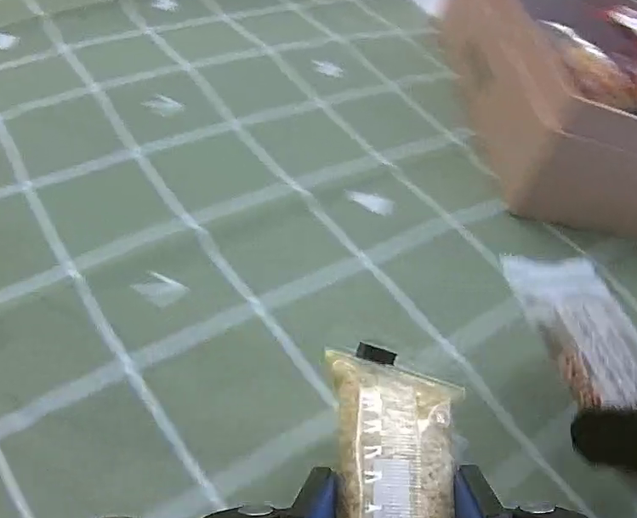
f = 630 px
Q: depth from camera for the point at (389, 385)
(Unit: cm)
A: 15.6 cm
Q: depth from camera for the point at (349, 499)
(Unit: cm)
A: 13.5 cm
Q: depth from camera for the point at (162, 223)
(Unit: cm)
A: 23.6 cm
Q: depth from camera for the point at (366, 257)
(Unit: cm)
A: 24.6 cm
